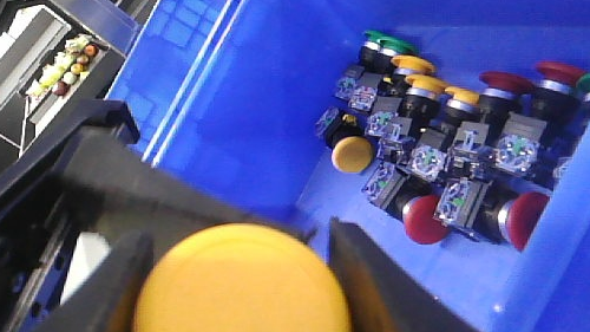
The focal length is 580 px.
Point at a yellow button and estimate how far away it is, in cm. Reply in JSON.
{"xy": [242, 326], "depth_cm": 8.7}
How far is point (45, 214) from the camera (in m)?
0.184
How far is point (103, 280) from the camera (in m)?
0.092
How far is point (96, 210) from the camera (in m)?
0.177
